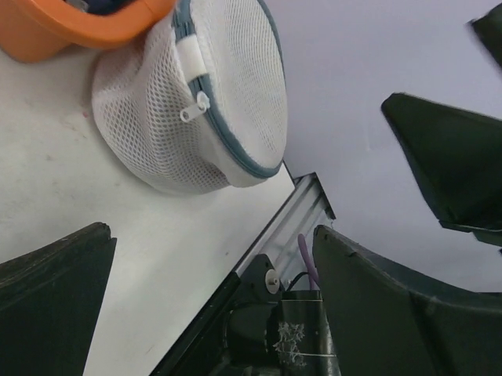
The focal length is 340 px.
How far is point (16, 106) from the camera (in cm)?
25.4
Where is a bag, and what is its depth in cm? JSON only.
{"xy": [190, 92], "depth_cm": 20.7}
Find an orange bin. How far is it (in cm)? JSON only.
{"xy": [34, 42], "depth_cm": 22.8}
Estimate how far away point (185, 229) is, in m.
0.352
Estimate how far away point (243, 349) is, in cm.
32.5
